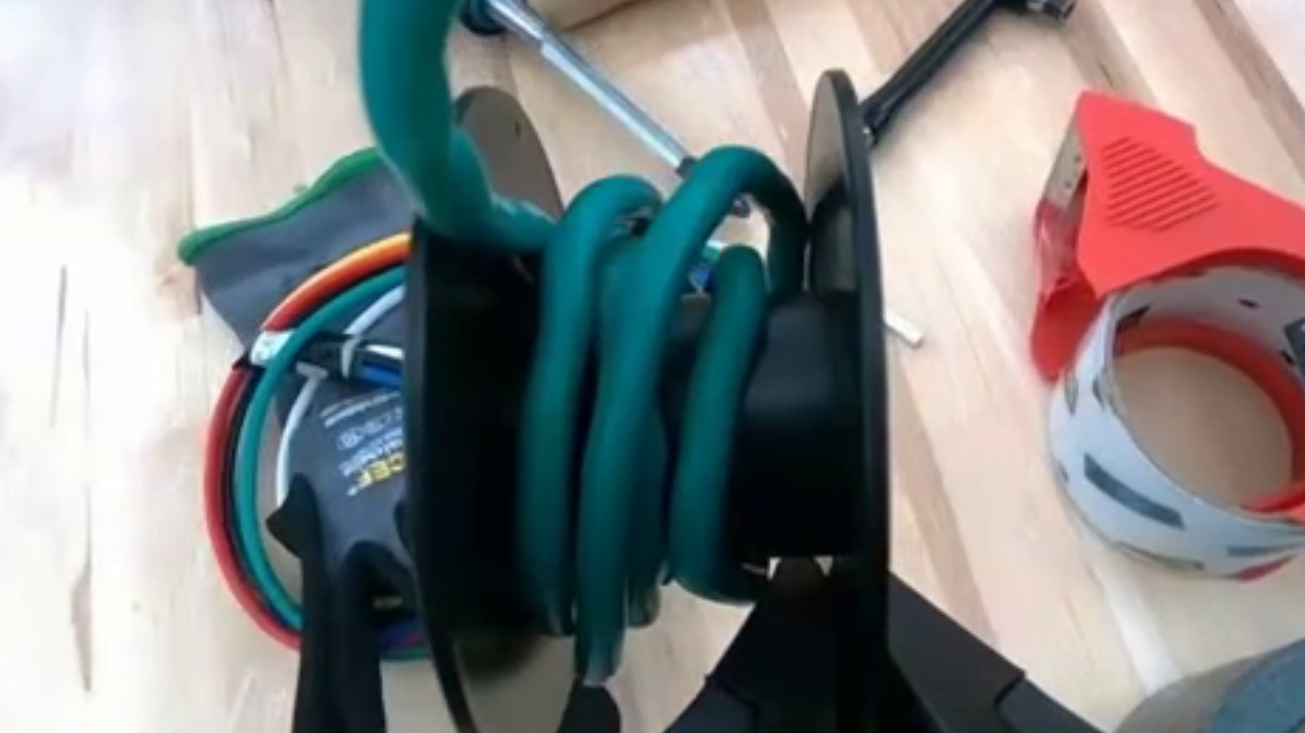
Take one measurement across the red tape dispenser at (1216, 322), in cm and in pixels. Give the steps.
Physical size ≈ 10.6 cm
Endpoints: (1186, 571), (1234, 178)
Apparent size = sqrt((1234 - 1186)^2 + (571 - 178)^2) = 396 px
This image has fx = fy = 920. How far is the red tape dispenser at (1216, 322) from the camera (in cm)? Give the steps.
Distance from the camera = focal length * physical size / apparent size = 920 * 10.6 / 396 = 24.6 cm
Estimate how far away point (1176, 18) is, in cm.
33.5
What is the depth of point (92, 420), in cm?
32.3
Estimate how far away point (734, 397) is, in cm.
10.0
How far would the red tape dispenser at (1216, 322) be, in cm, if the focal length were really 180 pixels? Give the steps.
Distance from the camera = focal length * physical size / apparent size = 180 * 10.6 / 396 = 4.8 cm
